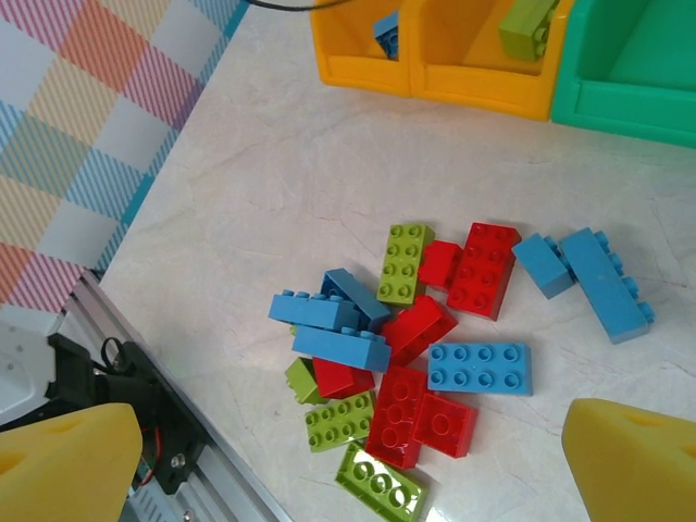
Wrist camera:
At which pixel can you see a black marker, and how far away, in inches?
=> no black marker in this image
Give a pixel on a blue brick, and its distance along the optical axis in inches.
=> (x=387, y=27), 15.8 inches
What distance separates the desk at pixel (x=272, y=164) from the camera (inches)?
=> about 19.3 inches
distance from camera to the spot at (x=459, y=134) (inches)?
=> about 14.2 inches
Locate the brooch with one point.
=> no brooch visible
